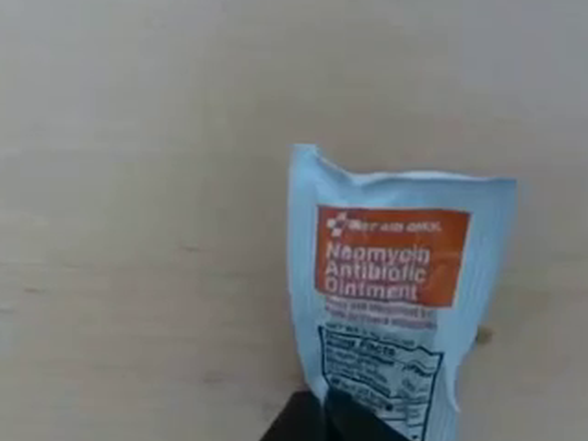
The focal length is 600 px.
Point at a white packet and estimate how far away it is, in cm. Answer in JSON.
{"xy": [397, 235], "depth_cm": 9.3}
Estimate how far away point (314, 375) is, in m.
0.104
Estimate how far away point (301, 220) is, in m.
0.095
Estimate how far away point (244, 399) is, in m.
0.107
